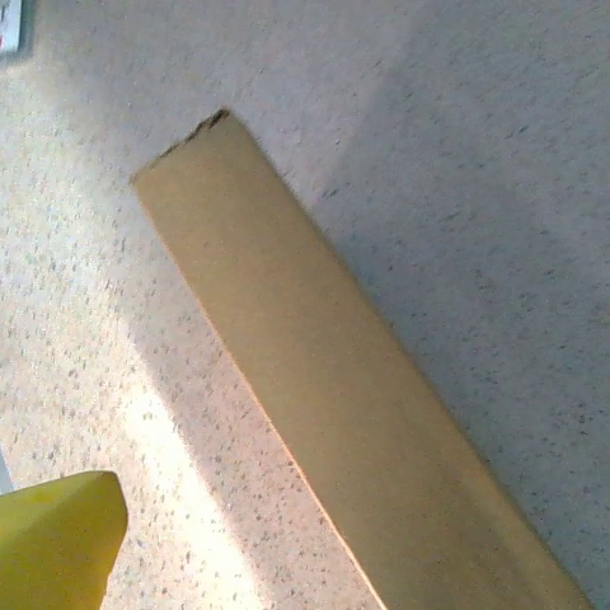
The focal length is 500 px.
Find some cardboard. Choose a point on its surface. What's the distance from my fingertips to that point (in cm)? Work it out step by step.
Where the fingertips would meet: at (370, 494), depth ≈ 9.3 cm
Cardboard: at (439, 539), depth ≈ 14.5 cm
Forward = object depth − fingertip depth = 14.5 − 9.3 = 5.2 cm
Right of the fingertips ≈ 2.1 cm
Down from the fingertips ≈ 3.3 cm
Total distance = √(forward² + right² + down²) = √(5.2² + 2.1² + 3.3²) = 6.5 cm
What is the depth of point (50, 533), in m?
0.074
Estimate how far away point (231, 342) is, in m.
0.170
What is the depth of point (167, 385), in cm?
34.1
